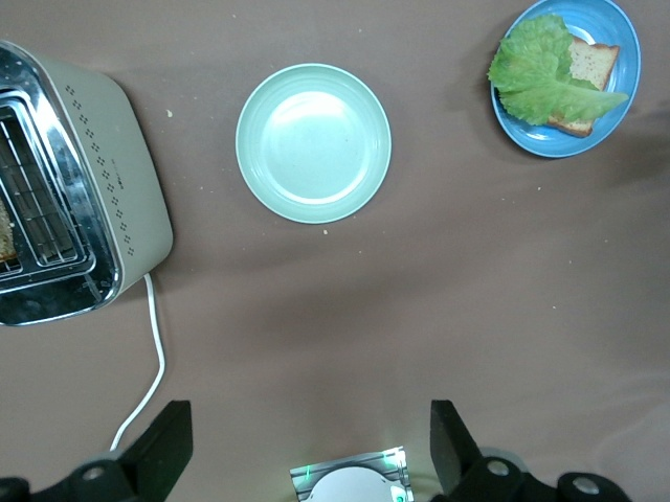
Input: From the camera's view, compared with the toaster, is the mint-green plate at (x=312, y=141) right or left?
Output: right
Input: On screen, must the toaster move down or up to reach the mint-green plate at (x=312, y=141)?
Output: up
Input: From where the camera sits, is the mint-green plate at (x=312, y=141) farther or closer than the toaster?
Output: farther
